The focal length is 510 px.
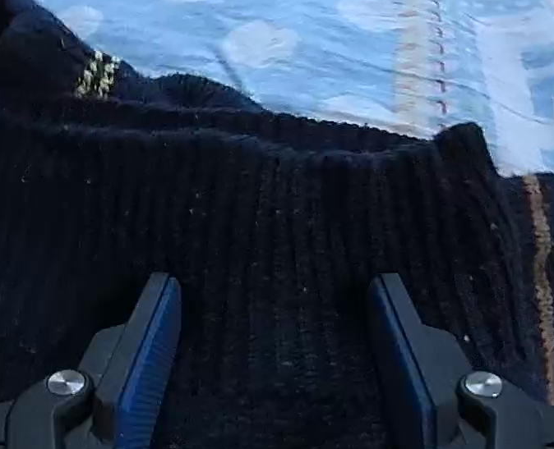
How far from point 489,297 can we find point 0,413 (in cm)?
11.2

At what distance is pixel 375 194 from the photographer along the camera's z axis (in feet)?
0.423

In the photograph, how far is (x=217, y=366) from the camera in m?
0.114

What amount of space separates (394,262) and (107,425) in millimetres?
79

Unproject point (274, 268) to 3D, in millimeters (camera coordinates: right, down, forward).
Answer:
(-1, 11, 123)

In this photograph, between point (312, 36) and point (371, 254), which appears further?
point (312, 36)

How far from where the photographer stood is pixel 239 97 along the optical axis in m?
0.161

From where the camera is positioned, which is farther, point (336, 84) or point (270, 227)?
point (336, 84)

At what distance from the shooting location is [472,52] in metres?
0.219

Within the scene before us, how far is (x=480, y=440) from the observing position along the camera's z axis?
0.070 m

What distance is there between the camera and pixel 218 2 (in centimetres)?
22.1

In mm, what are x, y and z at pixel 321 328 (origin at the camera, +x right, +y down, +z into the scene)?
(11, 25, 119)

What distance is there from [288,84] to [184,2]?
72mm

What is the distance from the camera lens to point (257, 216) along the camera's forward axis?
126 millimetres

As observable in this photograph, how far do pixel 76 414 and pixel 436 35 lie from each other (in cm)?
22.1

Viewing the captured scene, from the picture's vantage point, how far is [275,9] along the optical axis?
0.727 ft

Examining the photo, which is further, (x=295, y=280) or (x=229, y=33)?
(x=229, y=33)

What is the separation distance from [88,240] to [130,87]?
51 millimetres

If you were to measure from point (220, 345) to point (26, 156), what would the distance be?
73 mm

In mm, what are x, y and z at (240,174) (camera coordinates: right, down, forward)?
(-9, -13, 128)

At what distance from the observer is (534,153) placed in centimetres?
19.0
